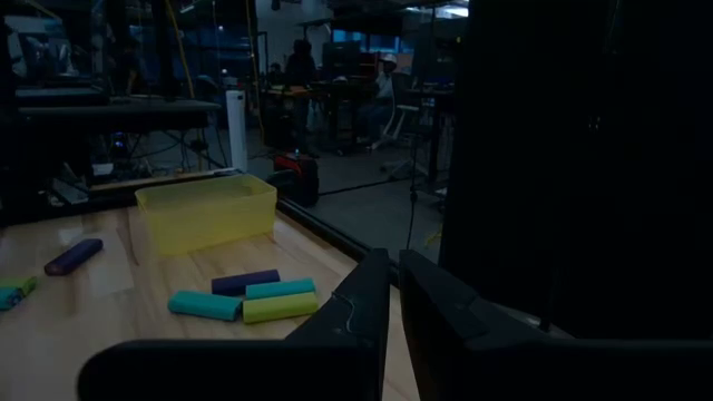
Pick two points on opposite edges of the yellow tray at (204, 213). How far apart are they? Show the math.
Actual size ≈ 17.5 cm
Edge pixels: (146, 223), (275, 203)
Size in pixels = √((275 - 146)² + (223 - 203)²) = 131 px
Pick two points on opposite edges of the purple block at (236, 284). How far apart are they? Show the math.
Actual size ≈ 7.4 cm
Edge pixels: (211, 289), (278, 278)
Size in pixels = √((278 - 211)² + (289 - 278)²) = 68 px
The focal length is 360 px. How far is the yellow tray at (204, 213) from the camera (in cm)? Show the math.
Distance from the camera = focal length × actual size / size in pixels = 360 × 17.5 / 131 = 48.1 cm
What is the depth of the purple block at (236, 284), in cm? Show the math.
Distance from the camera = focal length × actual size / size in pixels = 360 × 7.4 / 68 = 39.2 cm
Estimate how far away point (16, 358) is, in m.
0.31
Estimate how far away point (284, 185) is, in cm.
282.2
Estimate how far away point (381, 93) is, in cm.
412.8
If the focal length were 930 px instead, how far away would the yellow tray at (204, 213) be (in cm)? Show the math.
Distance from the camera = focal length × actual size / size in pixels = 930 × 17.5 / 131 = 124.2 cm
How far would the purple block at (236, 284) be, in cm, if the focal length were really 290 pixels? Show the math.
Distance from the camera = focal length × actual size / size in pixels = 290 × 7.4 / 68 = 31.6 cm
